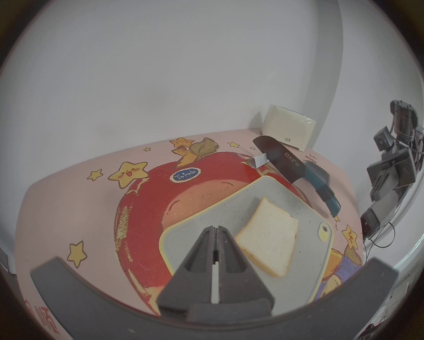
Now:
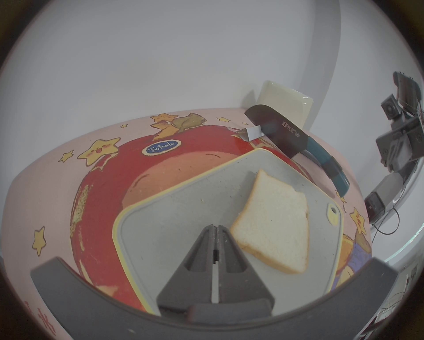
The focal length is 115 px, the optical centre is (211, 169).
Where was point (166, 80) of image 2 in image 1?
[184, 108]
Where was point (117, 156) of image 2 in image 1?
[148, 181]
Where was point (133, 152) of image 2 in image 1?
[162, 178]
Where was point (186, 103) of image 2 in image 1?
[200, 127]
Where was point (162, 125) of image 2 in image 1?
[182, 151]
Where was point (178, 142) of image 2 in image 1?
[198, 170]
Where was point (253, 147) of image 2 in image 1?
[259, 174]
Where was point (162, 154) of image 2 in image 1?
[187, 182]
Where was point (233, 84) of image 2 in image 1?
[242, 108]
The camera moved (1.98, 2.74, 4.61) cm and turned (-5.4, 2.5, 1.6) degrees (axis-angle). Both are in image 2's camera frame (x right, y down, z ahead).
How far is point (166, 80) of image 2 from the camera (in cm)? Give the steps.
Same point in image 1: (184, 108)
Lens distortion: too large to triangulate
Estimated depth: about 24.5 cm
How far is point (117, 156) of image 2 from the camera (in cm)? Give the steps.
Same point in image 1: (148, 181)
Lens distortion: too large to triangulate
Estimated depth: about 14.4 cm
